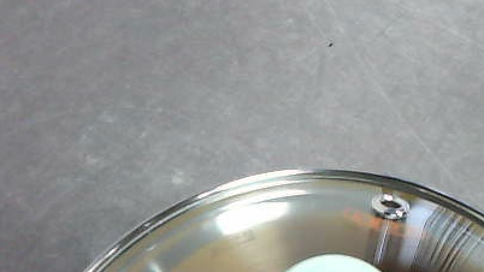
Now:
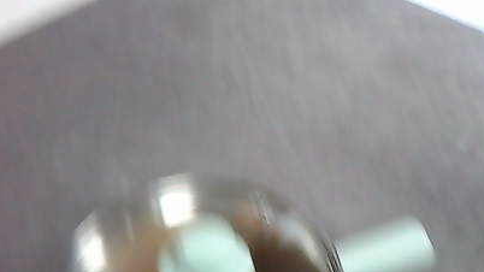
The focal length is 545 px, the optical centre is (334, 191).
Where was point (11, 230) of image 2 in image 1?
[27, 248]
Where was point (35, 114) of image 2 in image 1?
[56, 86]
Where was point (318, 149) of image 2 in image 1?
[434, 104]
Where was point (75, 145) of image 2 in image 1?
[108, 122]
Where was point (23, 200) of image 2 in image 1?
[42, 204]
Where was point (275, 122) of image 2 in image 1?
[369, 71]
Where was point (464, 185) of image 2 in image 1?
out of view
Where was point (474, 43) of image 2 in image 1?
out of view
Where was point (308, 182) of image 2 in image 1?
[428, 151]
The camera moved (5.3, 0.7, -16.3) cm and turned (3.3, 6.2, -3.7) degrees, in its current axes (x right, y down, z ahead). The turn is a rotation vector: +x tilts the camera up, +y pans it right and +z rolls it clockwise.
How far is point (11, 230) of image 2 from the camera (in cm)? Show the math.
Match in image 1: (27, 248)
Lens distortion: small
Without the rotation = (27, 248) rotated by (-3.3, -6.2, 3.7) degrees = (-63, 262)
Parallax in x = -63 − 11 = -74 px
Pixels from centre = -63 − 334 = -397 px
Depth = (focal length × move right − pixels from centre × move ahead) / parallax = (545 × 5.3 − (-397) × (-16.3)) / (-74) = (2888.5 − 6471.1) / (-74) = -3582.6 / (-74) = 48.4 cm
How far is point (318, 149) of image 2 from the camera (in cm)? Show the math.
Match in image 1: (434, 104)
Lens distortion: small
Without the rotation = (434, 104) rotated by (-3.3, -6.2, 3.7) degrees = (378, 142)
Parallax in x = 378 − 318 = 60 px
Pixels from centre = 378 − 334 = 44 px
Depth = (focal length × move right − pixels from centre × move ahead) / parallax = (545 × 5.3 − 44 × (-16.3)) / 60 = (2888.5 − (-717.2)) / 60 = 3605.7 / 60 = 60.1 cm
